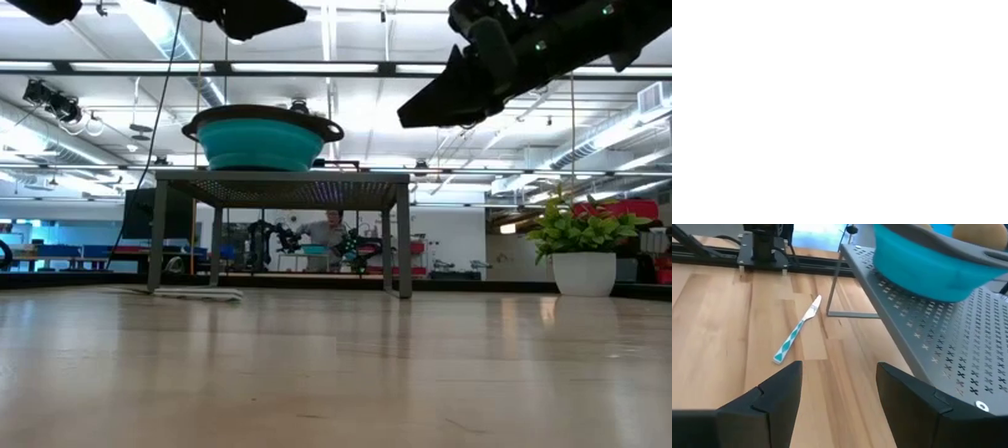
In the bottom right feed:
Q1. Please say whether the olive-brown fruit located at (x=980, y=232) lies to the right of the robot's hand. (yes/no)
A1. Yes

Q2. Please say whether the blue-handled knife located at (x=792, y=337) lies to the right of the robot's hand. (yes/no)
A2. No

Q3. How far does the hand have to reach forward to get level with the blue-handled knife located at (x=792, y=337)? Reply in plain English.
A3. Measured along the approach axis, the fingertips are short of the blue-handled knife located at (x=792, y=337) by 25.8 cm.

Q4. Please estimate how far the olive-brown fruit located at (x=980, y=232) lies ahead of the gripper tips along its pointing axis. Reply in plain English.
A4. For the fingertips to be even with the olive-brown fruit located at (x=980, y=232), the arm must advance 19.4 cm.

